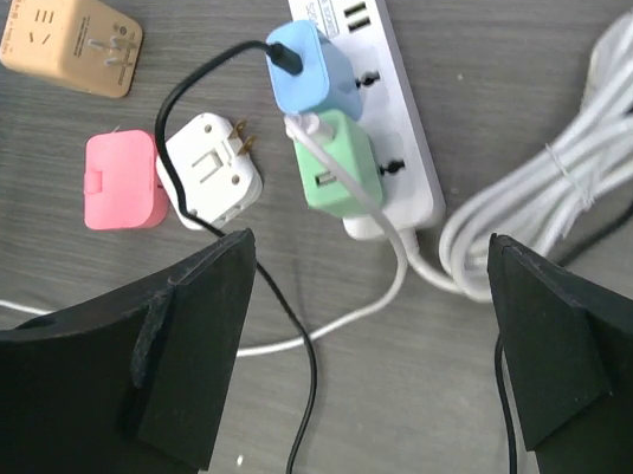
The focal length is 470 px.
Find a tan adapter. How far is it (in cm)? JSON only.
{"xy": [71, 39], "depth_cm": 28.6}
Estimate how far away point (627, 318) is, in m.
0.08
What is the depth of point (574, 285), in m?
0.10
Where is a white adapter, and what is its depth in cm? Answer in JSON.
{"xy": [211, 170], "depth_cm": 28.6}
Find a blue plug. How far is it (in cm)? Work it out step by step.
Pixel: (310, 66)
Endpoints: (301, 20), (321, 112)
Size in the image = sqrt((321 - 301)^2 + (112 - 20)^2) = 94 px
Physical size: about 4.4 cm
Depth = focal length * physical size / size in the image = 470 * 4.4 / 94 = 22.0 cm
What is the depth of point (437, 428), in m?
0.24
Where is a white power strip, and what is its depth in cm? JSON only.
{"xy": [399, 119], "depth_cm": 23.5}
